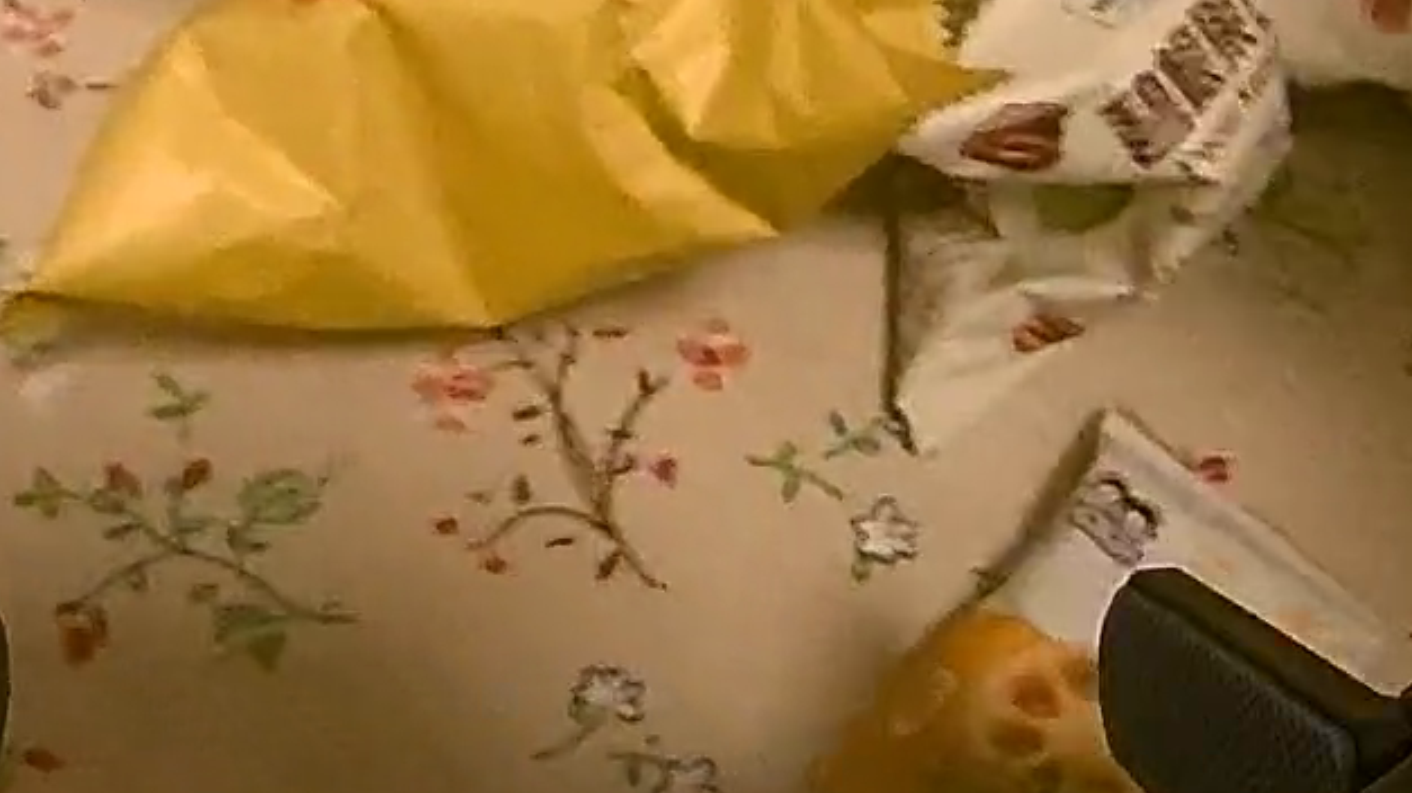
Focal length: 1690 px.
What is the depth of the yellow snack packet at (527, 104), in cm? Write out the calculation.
True span ≈ 10.0 cm
Opposite edges: (74, 188), (935, 30)
Apparent span = √((935 − 74)² + (188 − 30)²) = 875 px
Distance = focal length × true span ÷ apparent span = 1690 × 10.0 ÷ 875 = 19.3 cm
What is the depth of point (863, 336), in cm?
22.8
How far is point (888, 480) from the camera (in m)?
0.215
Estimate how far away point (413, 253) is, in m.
0.192
